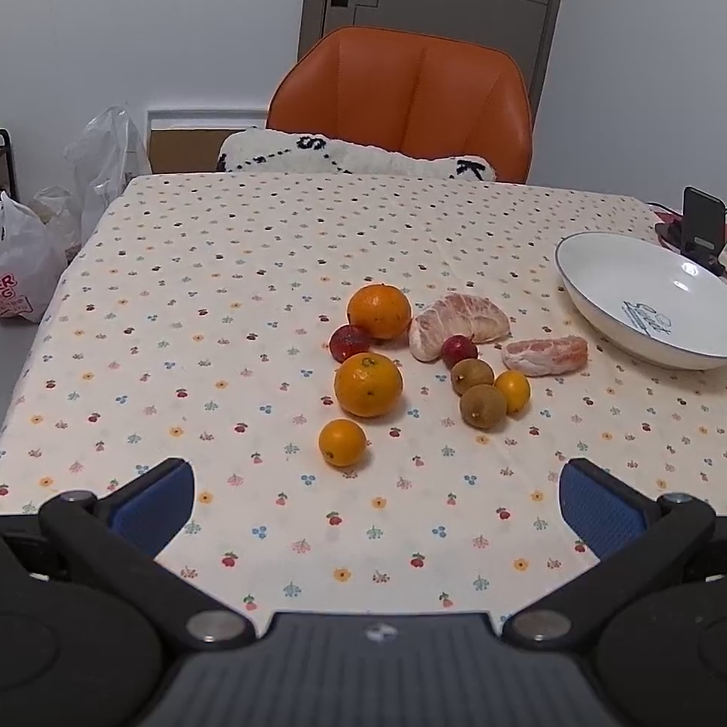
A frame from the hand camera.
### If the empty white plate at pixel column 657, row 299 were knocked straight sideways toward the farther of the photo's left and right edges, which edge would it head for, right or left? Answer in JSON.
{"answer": "left"}

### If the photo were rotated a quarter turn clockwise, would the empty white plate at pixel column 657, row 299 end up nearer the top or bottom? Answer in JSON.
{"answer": "bottom"}

